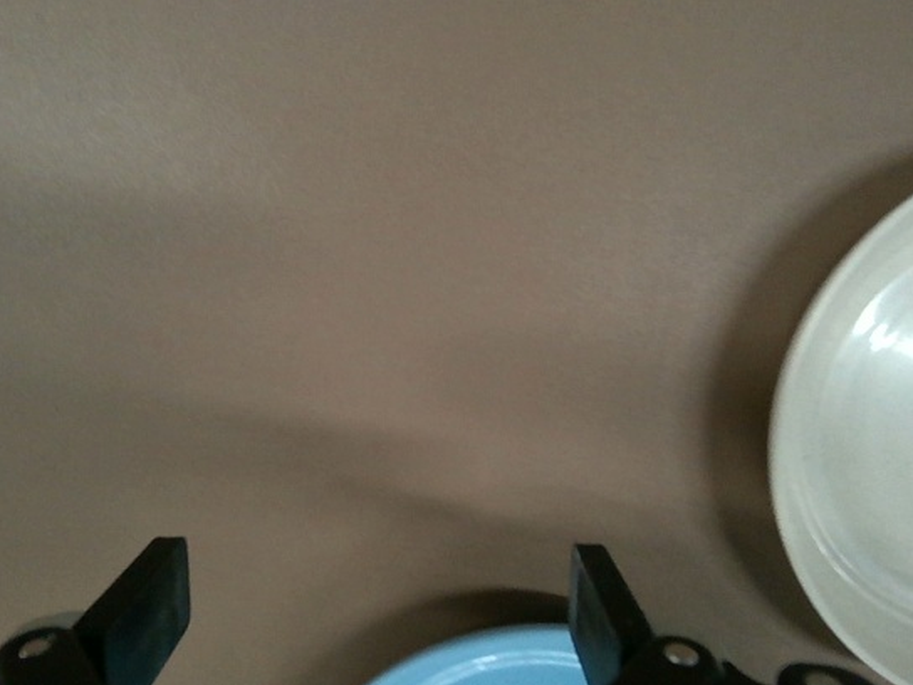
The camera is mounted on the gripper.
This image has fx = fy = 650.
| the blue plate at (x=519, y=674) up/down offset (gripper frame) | 71mm down |
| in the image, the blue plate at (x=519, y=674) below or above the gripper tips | below |
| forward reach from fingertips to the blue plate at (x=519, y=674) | 68mm |
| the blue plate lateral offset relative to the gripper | 46mm to the right |
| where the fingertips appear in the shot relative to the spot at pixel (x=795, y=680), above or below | above |
